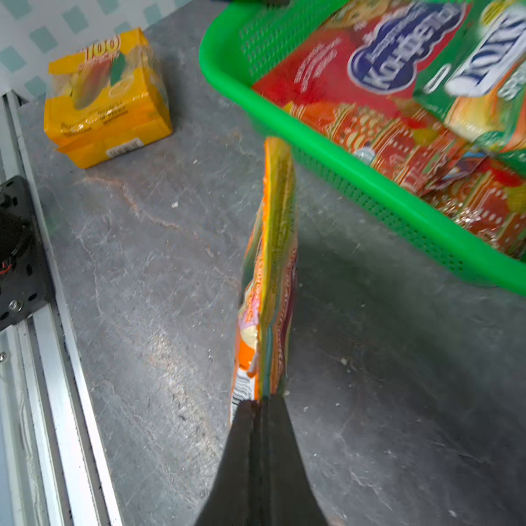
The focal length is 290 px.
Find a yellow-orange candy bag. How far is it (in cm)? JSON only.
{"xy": [106, 110], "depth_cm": 34.0}
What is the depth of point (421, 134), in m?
0.255
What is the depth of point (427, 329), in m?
0.243
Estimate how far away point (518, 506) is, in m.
0.193
